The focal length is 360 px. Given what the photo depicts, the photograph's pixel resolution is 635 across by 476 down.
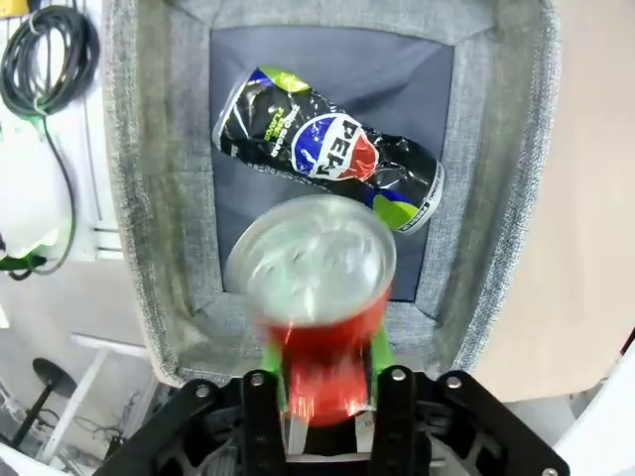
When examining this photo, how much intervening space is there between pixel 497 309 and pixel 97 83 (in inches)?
18.63

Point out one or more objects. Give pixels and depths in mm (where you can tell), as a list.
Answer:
- red can (322, 288)
- basket (130, 198): 178 mm

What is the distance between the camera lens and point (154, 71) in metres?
0.18

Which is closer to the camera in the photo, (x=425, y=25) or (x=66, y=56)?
(x=425, y=25)

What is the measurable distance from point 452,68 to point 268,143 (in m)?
0.13

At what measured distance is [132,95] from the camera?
16.1cm

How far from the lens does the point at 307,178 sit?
0.665 ft

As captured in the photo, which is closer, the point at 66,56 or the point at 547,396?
the point at 66,56

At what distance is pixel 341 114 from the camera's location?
7.45 inches

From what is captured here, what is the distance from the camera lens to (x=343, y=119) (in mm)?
189

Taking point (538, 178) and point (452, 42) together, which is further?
point (452, 42)

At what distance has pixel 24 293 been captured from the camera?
1.40 metres

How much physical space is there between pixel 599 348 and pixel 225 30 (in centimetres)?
51.7

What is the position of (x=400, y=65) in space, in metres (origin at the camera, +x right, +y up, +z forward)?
(0.053, 0.116, 0.209)

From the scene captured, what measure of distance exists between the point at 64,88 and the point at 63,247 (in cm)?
23.0

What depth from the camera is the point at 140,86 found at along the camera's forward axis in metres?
0.17

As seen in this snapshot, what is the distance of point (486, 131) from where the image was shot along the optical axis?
0.695 ft

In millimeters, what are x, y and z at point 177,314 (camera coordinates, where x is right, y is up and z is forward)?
(-108, -54, 257)
